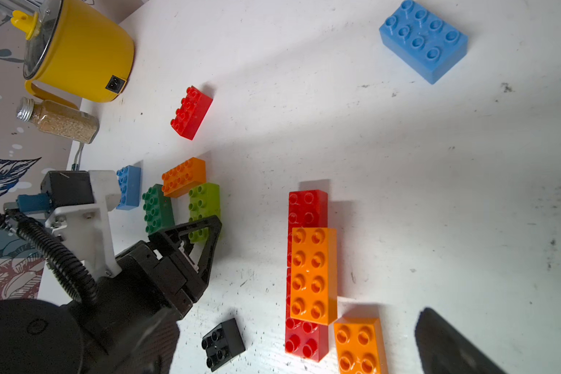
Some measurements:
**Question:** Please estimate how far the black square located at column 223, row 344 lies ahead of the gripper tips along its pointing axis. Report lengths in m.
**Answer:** 0.085 m

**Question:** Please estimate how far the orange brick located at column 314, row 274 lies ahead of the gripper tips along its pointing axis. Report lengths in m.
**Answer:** 0.073 m

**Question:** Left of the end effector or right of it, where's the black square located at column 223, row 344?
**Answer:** Left

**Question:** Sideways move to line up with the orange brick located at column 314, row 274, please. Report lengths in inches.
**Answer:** Right: 0.5 in

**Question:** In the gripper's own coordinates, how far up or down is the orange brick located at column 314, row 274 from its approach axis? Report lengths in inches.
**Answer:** Down: 2.1 in

